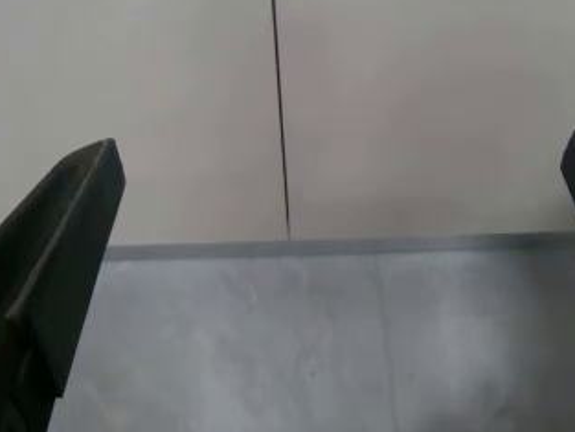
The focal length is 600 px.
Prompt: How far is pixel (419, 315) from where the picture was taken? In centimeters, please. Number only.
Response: 79.4

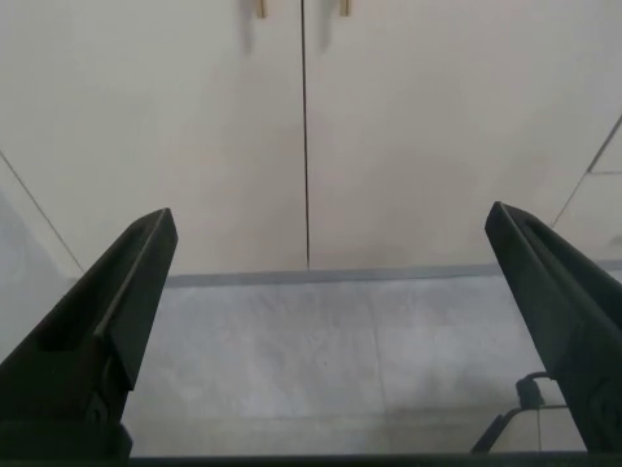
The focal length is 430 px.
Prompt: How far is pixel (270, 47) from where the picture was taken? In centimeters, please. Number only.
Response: 43.8

